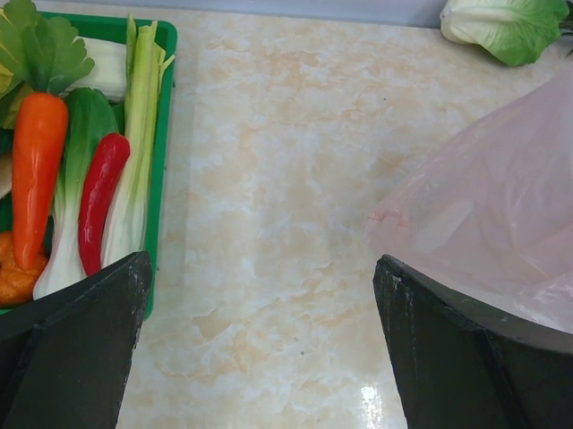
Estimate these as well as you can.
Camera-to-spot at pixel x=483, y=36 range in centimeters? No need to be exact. 59
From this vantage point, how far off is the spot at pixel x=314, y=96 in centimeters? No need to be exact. 55
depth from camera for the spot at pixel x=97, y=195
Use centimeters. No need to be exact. 37
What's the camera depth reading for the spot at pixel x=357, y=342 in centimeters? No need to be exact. 44
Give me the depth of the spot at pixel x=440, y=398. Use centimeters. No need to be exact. 10
